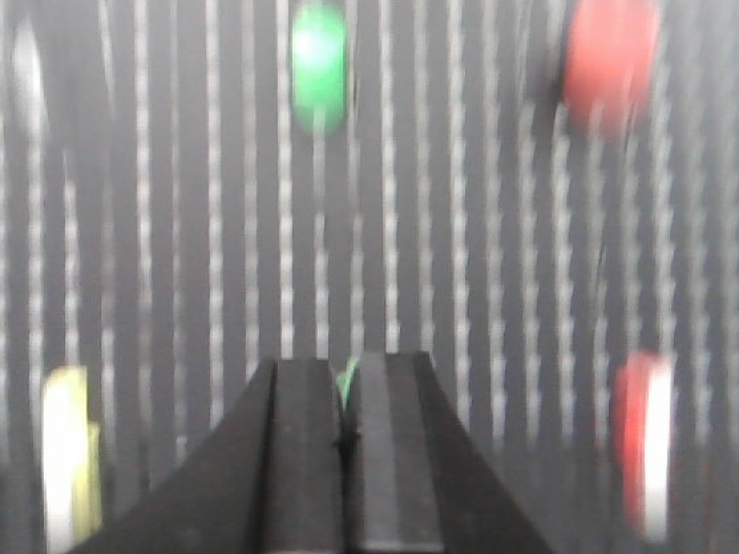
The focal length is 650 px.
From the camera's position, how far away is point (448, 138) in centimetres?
30.8

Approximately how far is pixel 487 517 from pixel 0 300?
28.5 cm

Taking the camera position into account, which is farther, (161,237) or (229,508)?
(161,237)

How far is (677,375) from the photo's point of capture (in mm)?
318

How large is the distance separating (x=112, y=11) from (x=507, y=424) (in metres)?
0.265

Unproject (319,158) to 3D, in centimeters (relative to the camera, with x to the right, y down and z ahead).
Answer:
(-2.3, -5.5, 30.4)

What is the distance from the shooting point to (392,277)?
304 mm

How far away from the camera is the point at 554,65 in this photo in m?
0.312

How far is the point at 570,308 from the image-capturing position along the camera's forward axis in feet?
1.026

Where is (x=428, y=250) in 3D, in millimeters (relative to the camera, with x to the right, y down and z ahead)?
(27, -12, 306)

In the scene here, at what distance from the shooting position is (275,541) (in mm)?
76

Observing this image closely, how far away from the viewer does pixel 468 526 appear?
0.072 metres

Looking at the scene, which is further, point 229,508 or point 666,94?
point 666,94

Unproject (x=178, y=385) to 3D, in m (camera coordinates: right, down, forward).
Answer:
(-0.087, 0.049, 0.299)

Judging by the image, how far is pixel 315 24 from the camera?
1.004ft

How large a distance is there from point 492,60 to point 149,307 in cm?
19.8

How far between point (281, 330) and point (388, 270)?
5.7 centimetres

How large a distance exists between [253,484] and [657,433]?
28.5 cm

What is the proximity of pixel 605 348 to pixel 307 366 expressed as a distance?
0.238m

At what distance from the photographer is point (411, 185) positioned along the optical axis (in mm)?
306

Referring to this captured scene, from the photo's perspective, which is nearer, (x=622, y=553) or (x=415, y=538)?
(x=415, y=538)
